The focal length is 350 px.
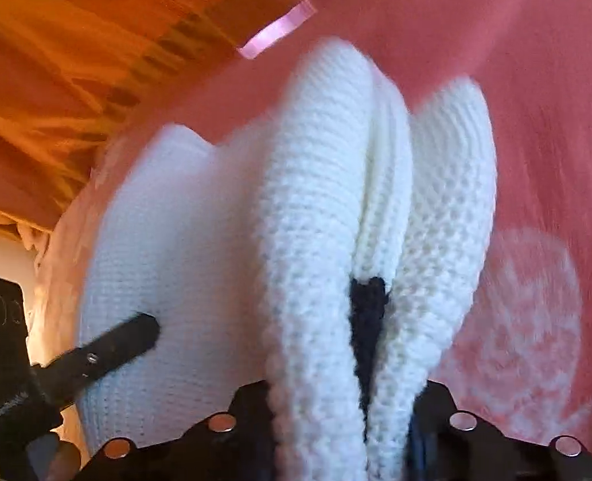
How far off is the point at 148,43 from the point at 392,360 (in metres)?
0.54

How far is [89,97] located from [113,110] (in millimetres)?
58

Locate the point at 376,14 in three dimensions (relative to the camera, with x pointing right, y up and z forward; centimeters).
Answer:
(5.7, 18.0, 23.3)

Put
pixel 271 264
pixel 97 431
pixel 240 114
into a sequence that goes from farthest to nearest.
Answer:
1. pixel 240 114
2. pixel 97 431
3. pixel 271 264

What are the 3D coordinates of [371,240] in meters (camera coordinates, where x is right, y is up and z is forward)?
(0.021, 0.000, 0.098)

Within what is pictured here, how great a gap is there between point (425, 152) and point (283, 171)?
4.7 cm

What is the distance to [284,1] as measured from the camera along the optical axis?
33.3 cm

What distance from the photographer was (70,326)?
1.469ft

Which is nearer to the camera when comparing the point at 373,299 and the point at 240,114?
the point at 373,299

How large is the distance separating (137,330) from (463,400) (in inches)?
6.13

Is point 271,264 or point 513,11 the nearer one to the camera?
point 271,264

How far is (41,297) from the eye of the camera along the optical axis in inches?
25.94

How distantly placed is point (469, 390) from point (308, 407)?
0.08 meters

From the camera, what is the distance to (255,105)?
293 millimetres

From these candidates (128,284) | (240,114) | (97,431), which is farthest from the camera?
(240,114)

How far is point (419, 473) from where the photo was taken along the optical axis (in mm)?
60

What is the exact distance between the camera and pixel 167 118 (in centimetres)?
44.6

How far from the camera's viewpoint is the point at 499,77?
0.496ft

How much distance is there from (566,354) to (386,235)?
8.2 centimetres

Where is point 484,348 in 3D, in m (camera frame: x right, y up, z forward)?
(0.070, -0.040, 0.114)

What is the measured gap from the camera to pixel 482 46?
0.538 ft

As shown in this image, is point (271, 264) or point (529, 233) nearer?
point (271, 264)

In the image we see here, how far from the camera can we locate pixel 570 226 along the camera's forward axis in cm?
10.8
